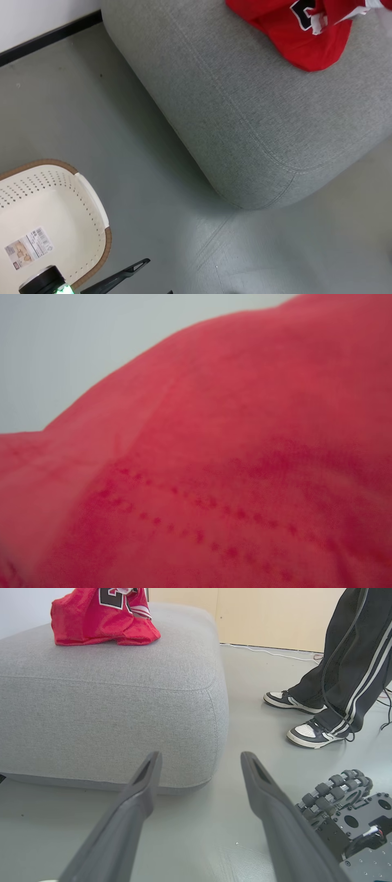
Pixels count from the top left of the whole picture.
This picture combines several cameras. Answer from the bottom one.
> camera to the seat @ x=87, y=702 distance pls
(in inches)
12.9 in
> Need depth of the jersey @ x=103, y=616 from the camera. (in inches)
13.8 in
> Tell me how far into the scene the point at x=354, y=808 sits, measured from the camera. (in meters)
0.340 m
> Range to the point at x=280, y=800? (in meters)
0.071 m
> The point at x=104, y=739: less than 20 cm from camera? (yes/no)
no
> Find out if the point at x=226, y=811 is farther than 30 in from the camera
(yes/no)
no
